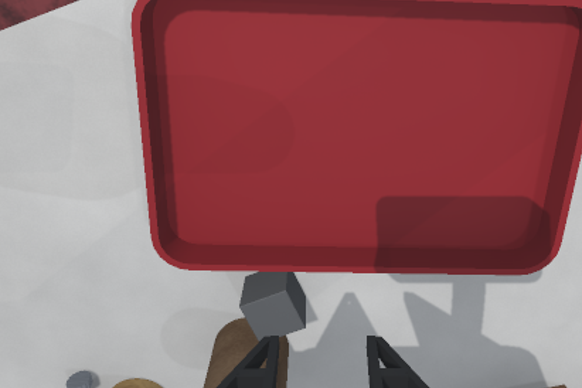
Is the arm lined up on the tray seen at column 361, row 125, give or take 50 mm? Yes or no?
yes
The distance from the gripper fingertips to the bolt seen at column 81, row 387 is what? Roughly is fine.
~190 mm
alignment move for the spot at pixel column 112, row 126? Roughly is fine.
left by 93 mm and up by 22 mm
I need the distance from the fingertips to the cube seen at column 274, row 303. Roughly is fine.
~97 mm
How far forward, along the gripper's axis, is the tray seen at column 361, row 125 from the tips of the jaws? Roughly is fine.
~101 mm
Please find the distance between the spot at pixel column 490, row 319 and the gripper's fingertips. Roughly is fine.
~160 mm
